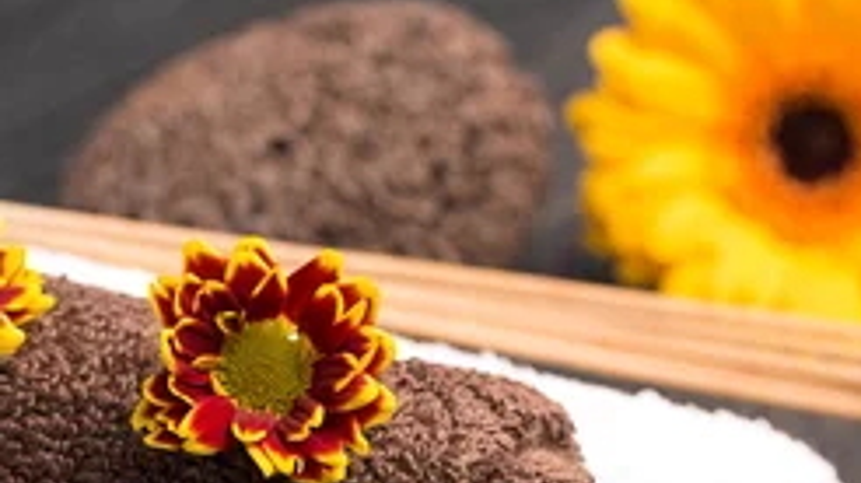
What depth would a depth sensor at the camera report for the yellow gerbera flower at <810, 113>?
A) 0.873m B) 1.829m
A)
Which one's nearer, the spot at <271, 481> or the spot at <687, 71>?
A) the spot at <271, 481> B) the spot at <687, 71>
A)
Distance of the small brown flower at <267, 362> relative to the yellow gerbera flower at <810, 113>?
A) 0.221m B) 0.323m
A)
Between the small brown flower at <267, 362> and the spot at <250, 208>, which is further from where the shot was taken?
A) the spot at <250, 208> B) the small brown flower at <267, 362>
A)
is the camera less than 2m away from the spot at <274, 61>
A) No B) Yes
B)
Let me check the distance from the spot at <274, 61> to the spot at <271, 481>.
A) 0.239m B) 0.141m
A)
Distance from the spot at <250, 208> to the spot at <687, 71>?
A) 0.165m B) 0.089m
B)
